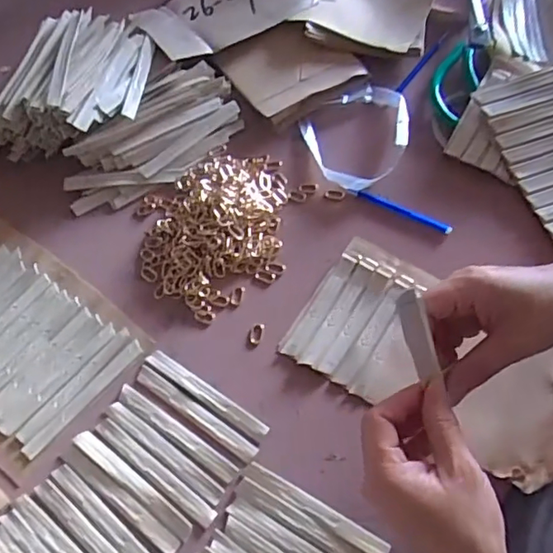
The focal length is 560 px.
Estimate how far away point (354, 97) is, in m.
0.520
